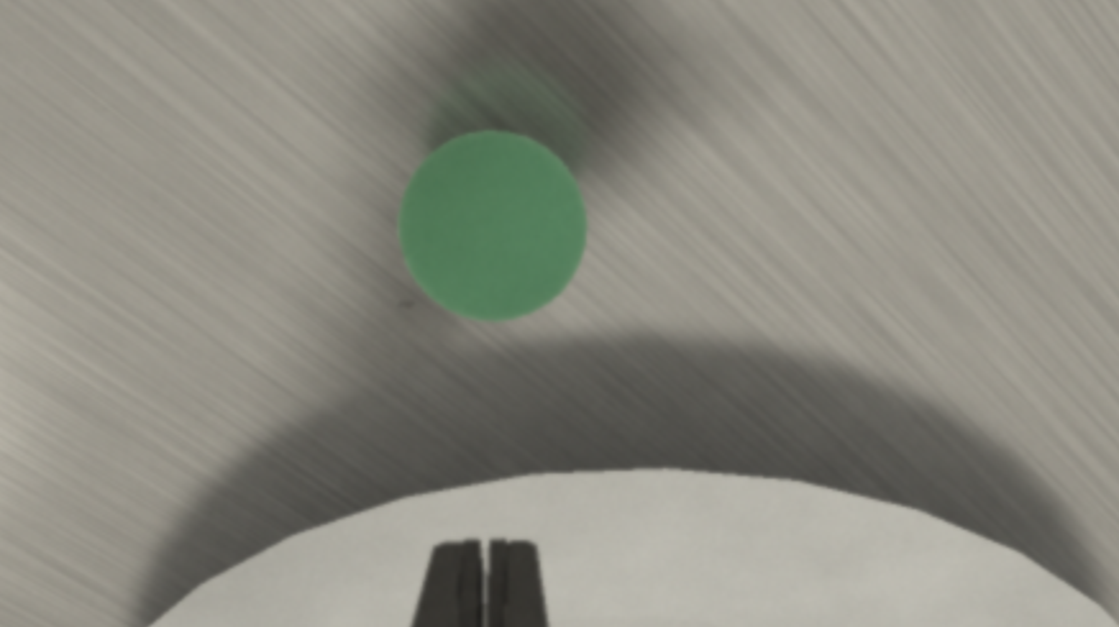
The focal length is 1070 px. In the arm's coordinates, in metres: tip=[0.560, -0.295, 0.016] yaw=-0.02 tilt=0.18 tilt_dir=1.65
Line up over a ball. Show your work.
Ball: pixel (492, 226)
Spot straight below the gripper: (512, 282)
Error right in the image ≈ 0.001 m
Error up in the image ≈ 0.024 m
Image right, in the arm's axes = (cos(yaw), sin(yaw)) = (cos(-0.02), sin(-0.02)) = (1.000, -0.020)
Image up, in the arm's axes = (-sin(yaw), cos(yaw)) = (0.020, 1.000)
Move = error right * image right + error up * image up = 0.001 * (1.000, -0.020) + 0.024 * (0.020, 1.000) = (0.001, 0.024) m
Target = tip + move = (0.560, -0.295) + (0.001, 0.024) = (0.561, -0.271) m
Length of the move = sqrt(0.001^2 + 0.024^2) = 0.024 m
Lined up already (within 0.02 m)? 0.024 >= 0.02, so no
